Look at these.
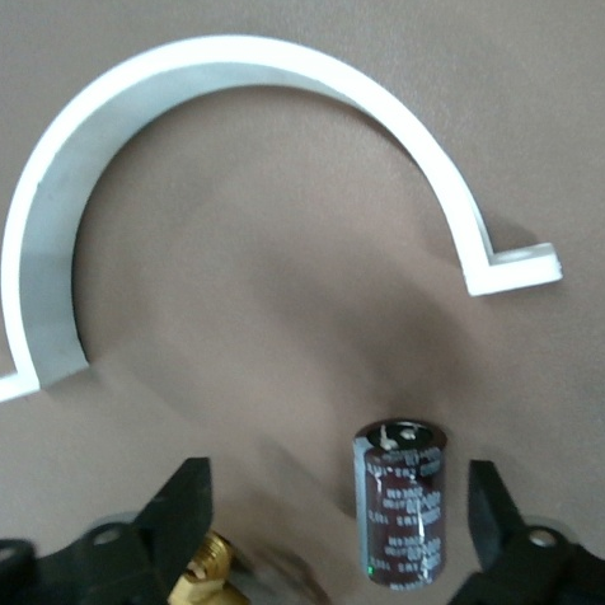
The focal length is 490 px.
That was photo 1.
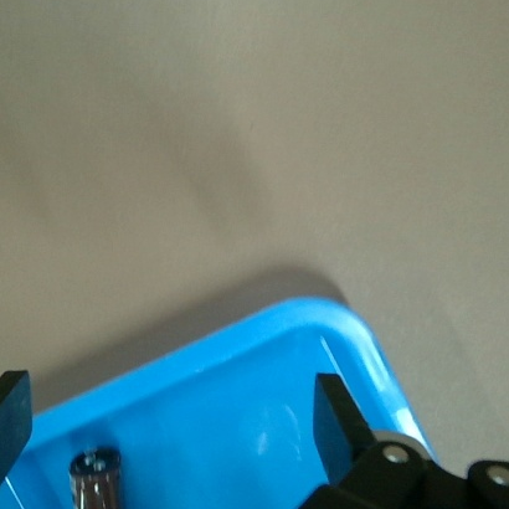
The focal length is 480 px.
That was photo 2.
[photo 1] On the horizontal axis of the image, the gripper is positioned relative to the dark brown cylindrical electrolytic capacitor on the left.
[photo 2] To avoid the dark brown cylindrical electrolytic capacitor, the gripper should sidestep right.
